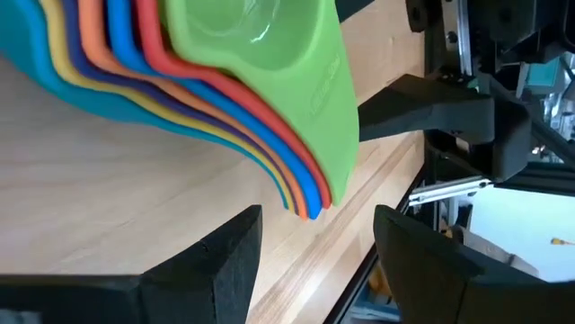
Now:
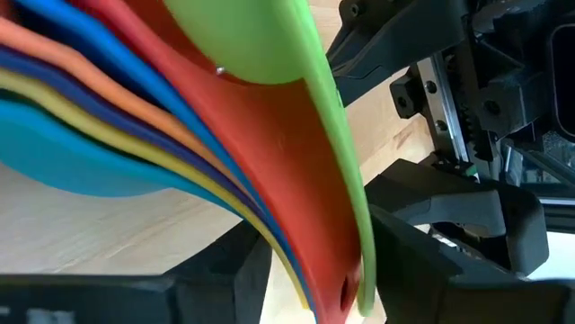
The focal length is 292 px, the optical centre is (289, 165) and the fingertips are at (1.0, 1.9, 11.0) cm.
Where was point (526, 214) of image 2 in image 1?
[516, 123]
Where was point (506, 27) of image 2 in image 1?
out of view
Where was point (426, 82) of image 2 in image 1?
out of view
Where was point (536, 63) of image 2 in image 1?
out of view
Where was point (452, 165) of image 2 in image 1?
[455, 78]
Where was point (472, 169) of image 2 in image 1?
[473, 82]
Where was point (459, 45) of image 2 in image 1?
out of view
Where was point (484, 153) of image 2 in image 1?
[488, 66]
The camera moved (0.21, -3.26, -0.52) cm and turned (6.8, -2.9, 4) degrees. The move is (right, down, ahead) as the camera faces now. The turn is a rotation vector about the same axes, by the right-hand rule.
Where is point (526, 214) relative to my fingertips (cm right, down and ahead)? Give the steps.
In image 1: (516, 123)
Lens distortion: small
With the camera's turn undone = (516, 123) rotated by (-6.8, 2.9, -4) degrees = (535, 140)
Disparity in y = 140 − 214 = -74 px
Pixels from centre = 140 − 165 = -25 px
Depth = (focal length × move down − pixels from centre × move ahead) ÷ disparity = (292 × (-3.26) − (-25) × (-0.52)) ÷ (-74) = (-951.92 − 13) ÷ (-74) = -964.92 ÷ (-74) = 13.0 cm
Right of the camera = (x − centre x) × depth ÷ focal length = (526 − 289) × 13.0 ÷ 292 = 10.6 cm
Down from the camera = (y − centre y) × depth ÷ focal length = (214 − 165) × 13.0 ÷ 292 = 2.2 cm
Offset = (right, down, depth) − fingertips = (10.6, 2.2, 13.0) − (1.0, 1.9, 11.0) = (9.6, 0.3, 2.0) cm
Between the fingers? no
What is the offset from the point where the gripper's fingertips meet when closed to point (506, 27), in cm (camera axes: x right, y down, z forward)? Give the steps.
In image 1: out of view, so can't triangulate
Estimated depth ≈ 10.5 cm
Right of the camera = (x − centre x) × depth ÷ focal length = (506 − 289) × 10.5 ÷ 292 = 7.8 cm
Down from the camera = (y − centre y) × depth ÷ focal length = (27 − 165) × 10.5 ÷ 292 = -5.0 cm
Offset = (right, down, depth) − fingertips = (7.8, -5.0, 10.5) − (1.0, 1.9, 11.0) = (6.8, -6.9, -0.5) cm
Between the fingers? no
